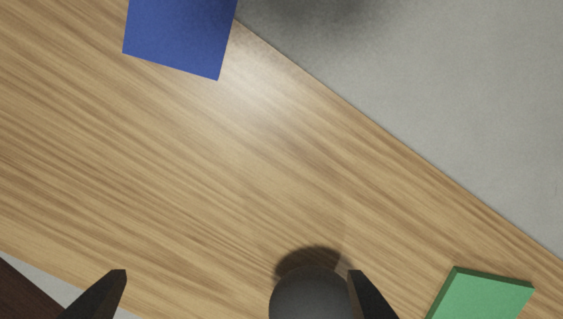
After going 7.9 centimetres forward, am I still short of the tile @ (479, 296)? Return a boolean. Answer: true
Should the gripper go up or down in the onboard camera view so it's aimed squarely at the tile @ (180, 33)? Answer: up
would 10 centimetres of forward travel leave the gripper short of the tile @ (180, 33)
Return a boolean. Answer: true
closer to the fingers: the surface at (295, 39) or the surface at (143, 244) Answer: surface at (295, 39)
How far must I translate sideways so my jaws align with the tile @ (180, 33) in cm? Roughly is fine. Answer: 5 to the left
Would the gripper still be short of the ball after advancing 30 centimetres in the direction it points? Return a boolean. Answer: false
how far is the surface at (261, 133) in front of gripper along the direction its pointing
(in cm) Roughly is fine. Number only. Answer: 17
